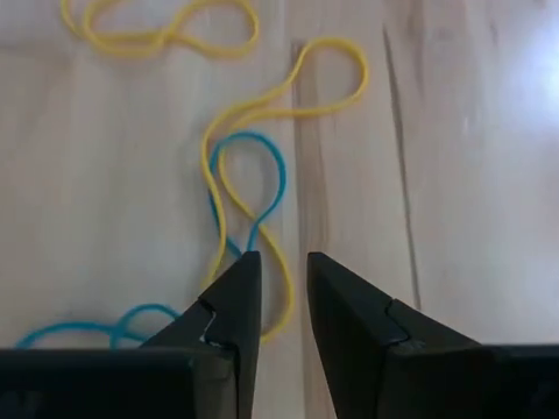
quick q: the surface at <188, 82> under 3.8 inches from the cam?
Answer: No.
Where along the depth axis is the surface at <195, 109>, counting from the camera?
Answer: The depth is 5.8 inches.
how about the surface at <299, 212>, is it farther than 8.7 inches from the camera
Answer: No.
